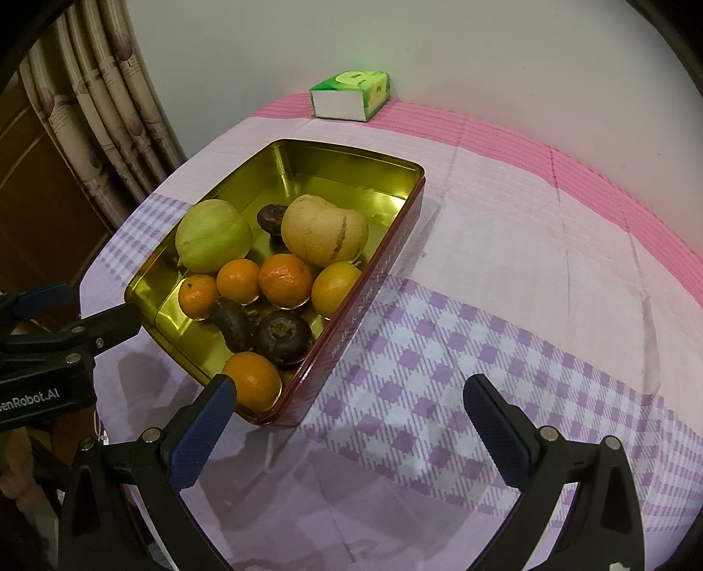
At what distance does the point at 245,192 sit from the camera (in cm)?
26.2

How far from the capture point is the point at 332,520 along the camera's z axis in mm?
129

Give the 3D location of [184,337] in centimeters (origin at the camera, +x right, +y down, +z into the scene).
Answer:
(-14.1, 3.3, 20.0)

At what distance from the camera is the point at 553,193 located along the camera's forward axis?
0.262 metres

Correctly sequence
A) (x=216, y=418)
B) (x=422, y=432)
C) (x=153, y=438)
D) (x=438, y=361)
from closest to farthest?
(x=153, y=438) → (x=216, y=418) → (x=422, y=432) → (x=438, y=361)

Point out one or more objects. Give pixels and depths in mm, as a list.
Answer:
- large green fruit (213, 236): 183 mm
- gold-lined metal tin (281, 153): 273 mm
- pale yellow fruit (322, 230): 174 mm

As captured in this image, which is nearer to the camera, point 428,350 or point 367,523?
point 367,523

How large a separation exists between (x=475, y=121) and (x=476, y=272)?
1.121 feet

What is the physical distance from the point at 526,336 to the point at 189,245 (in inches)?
10.67

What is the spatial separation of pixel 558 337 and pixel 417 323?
0.127 metres

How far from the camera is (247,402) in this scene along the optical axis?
14.6cm

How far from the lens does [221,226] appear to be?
185 mm

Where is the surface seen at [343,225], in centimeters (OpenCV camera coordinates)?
(-0.4, -4.9, 17.5)

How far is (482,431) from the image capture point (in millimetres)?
85

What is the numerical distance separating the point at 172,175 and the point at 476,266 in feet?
1.513

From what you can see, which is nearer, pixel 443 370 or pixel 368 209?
pixel 443 370

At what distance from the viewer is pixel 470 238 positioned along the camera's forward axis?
230mm

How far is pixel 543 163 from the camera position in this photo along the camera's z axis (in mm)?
298
